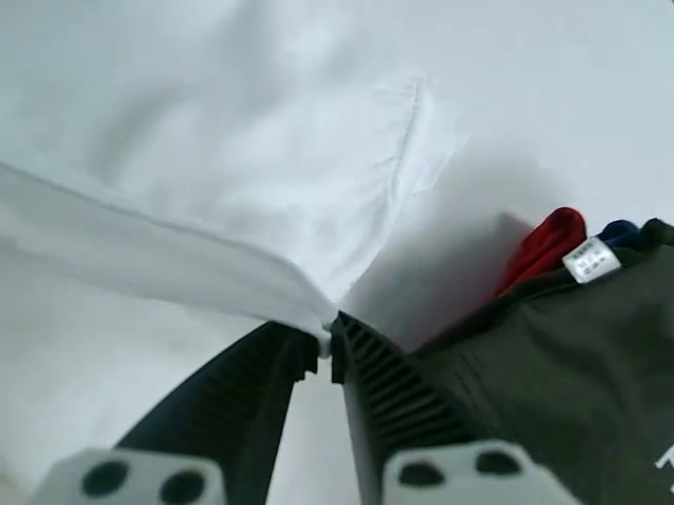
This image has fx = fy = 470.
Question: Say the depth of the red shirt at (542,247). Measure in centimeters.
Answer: The camera is 23.3cm from the red shirt at (542,247).

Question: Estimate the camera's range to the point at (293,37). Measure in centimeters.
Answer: It's about 21.1cm away.

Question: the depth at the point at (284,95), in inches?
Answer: 8.1in or so.

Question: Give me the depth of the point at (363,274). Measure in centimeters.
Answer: It's roughly 21.2cm from the lens.

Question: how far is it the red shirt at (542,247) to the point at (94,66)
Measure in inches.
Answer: My estimate is 8.2in.

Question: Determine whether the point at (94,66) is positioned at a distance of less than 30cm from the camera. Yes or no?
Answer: yes

